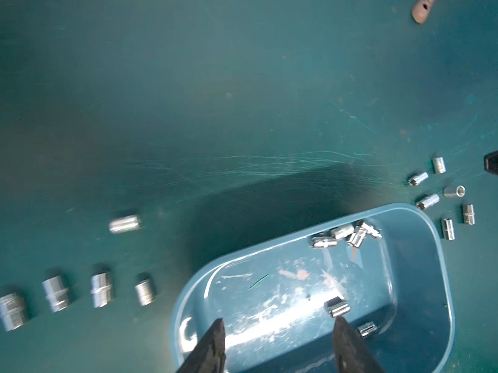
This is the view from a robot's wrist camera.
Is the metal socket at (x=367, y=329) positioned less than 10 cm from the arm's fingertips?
no
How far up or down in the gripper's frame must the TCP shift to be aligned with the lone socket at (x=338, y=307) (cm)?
12.6 cm down
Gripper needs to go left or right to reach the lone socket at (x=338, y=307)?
right
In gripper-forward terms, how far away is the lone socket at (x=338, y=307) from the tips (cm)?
approximately 9.6 cm
